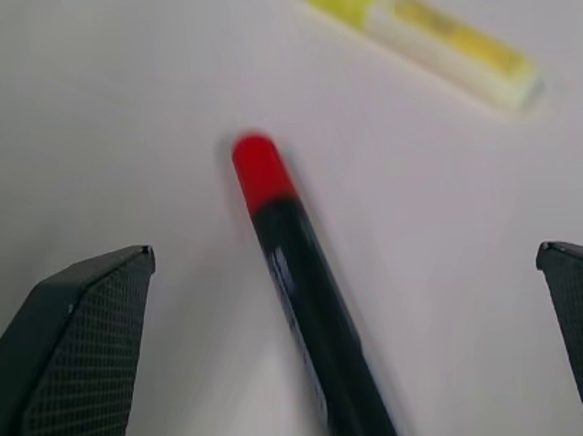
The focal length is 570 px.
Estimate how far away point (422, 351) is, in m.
0.183
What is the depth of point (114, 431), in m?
0.080
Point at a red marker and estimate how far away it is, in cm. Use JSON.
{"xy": [317, 335], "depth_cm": 16.7}
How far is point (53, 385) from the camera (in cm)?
6.3
